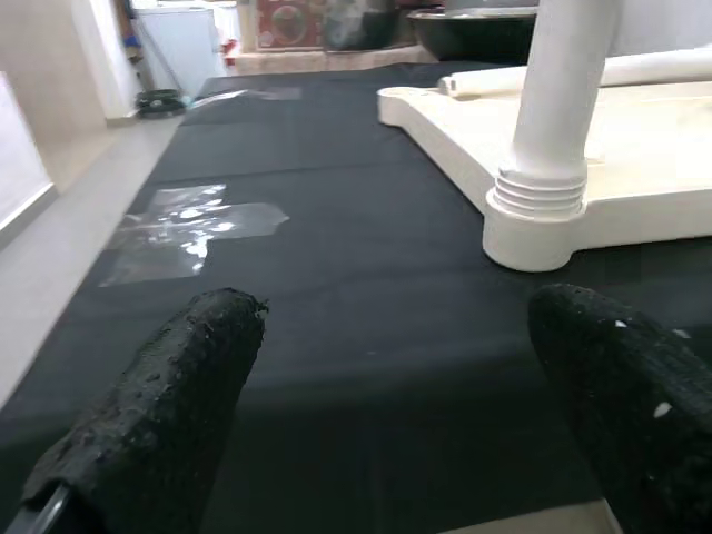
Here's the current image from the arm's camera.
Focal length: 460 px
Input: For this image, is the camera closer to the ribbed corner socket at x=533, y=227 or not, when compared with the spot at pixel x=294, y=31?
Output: Yes
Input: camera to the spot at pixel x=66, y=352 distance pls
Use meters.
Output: Its depth is about 0.218 m.
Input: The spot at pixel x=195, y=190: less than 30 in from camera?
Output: Yes
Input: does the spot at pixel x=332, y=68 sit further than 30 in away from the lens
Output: Yes
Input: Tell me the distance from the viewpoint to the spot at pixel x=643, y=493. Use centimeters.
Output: 6.4 cm, roughly.
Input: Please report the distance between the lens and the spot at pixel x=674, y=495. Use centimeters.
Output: The camera is 5.9 cm from the spot at pixel x=674, y=495.
